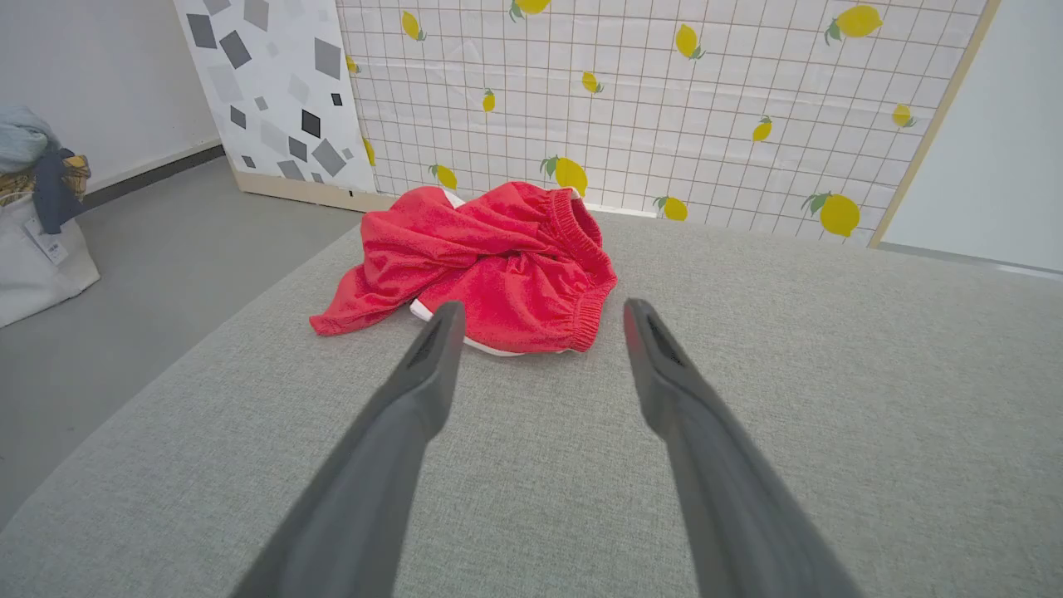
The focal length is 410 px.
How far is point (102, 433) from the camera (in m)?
0.254
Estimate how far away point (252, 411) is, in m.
0.249
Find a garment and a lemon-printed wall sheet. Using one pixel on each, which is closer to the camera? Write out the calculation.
Garment: at (503, 254), depth ~ 31.5 cm
Lemon-printed wall sheet: at (721, 113), depth ~ 80.0 cm
Comparison: 31.5 < 80.0
Closer: garment
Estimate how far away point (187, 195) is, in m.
1.365
